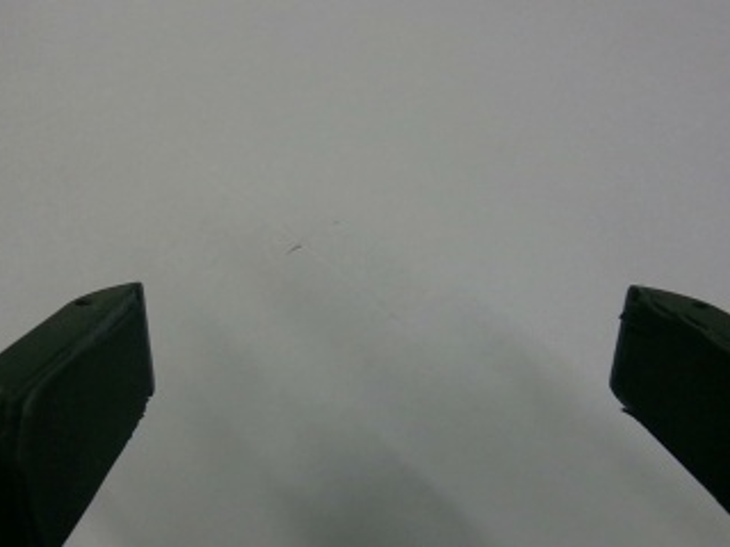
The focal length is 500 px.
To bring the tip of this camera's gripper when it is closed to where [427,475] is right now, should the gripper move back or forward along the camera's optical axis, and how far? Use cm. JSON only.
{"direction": "forward", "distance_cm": 2.2}

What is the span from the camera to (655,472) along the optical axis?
141 millimetres

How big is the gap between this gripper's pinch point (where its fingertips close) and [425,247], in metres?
0.070

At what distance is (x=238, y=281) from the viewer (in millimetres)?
164

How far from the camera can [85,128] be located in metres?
0.198

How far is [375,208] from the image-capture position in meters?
0.187

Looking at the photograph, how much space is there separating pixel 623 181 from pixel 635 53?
3.86 inches

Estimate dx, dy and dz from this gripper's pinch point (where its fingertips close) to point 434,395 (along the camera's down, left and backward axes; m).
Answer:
(0.030, -0.018, -0.035)

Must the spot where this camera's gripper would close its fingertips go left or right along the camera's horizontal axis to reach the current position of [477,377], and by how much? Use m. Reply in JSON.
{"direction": "right", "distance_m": 0.031}

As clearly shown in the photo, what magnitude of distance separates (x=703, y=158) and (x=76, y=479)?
0.251 meters

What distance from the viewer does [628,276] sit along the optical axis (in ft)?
0.588

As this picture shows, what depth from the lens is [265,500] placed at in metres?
0.128

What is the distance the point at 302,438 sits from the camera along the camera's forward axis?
0.138 m

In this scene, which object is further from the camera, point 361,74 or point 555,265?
point 361,74

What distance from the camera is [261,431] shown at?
5.41 inches

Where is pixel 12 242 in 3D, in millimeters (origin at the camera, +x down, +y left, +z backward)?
(-11, 122, -164)

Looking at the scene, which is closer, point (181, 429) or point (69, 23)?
point (181, 429)

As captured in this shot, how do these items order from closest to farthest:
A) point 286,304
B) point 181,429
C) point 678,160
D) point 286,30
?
point 181,429, point 286,304, point 678,160, point 286,30

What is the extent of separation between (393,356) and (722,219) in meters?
0.145

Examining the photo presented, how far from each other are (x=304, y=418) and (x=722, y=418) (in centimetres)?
9.8

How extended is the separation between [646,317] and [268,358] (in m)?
0.102

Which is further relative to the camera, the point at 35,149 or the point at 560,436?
the point at 35,149

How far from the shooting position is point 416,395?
148 millimetres

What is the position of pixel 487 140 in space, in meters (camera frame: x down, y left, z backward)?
(-0.057, -0.052, -0.213)

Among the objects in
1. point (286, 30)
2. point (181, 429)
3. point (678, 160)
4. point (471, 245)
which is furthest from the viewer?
point (286, 30)

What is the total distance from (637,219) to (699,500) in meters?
0.101

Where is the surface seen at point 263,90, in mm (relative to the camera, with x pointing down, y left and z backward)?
(-83, 46, -220)
